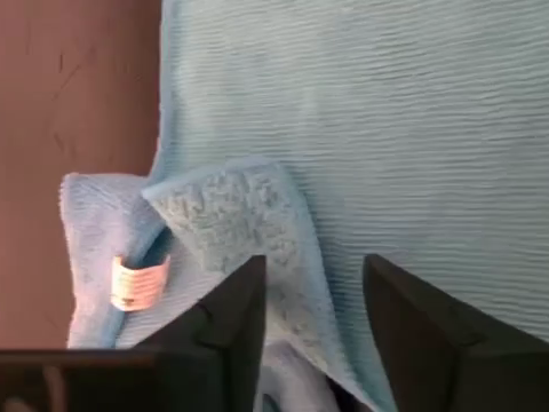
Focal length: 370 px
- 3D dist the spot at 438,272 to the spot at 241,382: 7.0 cm
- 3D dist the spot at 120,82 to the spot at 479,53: 14.7 cm
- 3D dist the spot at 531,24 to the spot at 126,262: 14.9 cm
